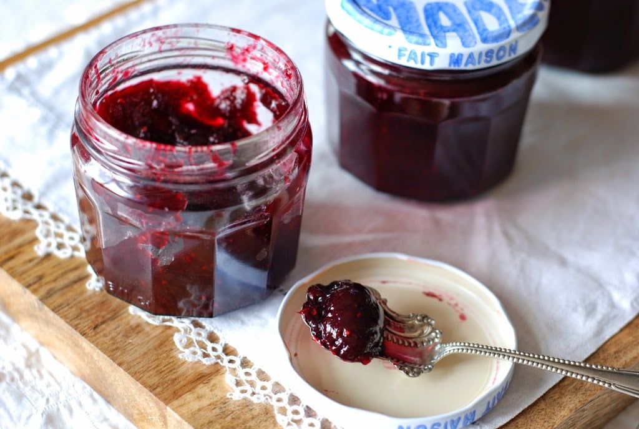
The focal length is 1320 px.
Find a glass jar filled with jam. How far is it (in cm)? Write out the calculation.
Pixel: (191, 168)
Edges: (191, 25), (191, 314)
Size in pixels = 314 − 25 = 289 px
Actual size ≈ 10.1 cm
Depth = focal length × actual size ÷ size in pixels = 1320 × 10.1 ÷ 289 = 46.1 cm
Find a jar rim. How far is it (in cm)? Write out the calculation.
Pixel: (168, 42)
Edges: (80, 88), (300, 75)
Size in pixels = √((300 − 80)² + (88 − 75)²) = 220 px
Actual size ≈ 7.8 cm
Depth = focal length × actual size ÷ size in pixels = 1320 × 7.8 ÷ 220 = 46.8 cm
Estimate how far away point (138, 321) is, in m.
0.48
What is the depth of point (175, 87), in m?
0.50
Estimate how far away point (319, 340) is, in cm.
45.6
